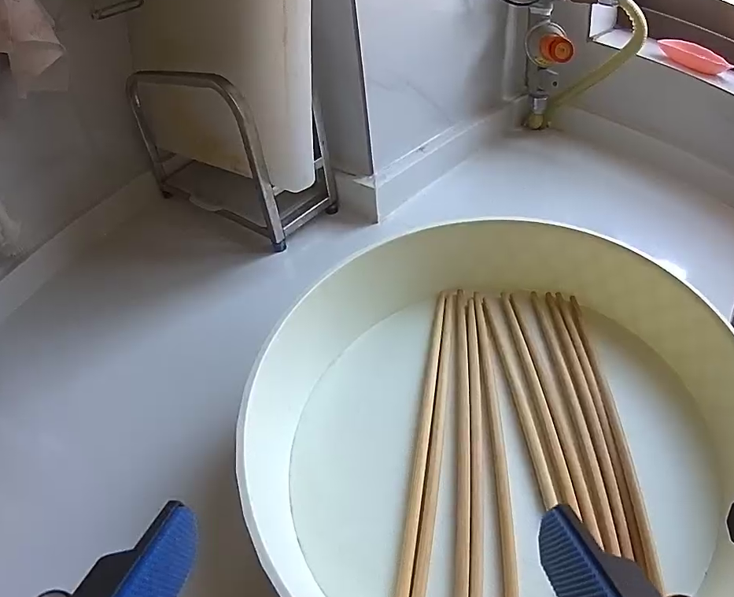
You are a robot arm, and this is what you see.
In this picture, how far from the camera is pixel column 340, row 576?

8.3 in from the camera.

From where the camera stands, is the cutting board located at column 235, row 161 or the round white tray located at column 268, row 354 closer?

That would be the round white tray.

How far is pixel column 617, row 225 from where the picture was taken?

Roughly 17.1 in.

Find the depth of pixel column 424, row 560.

I'd estimate 8.3 in.

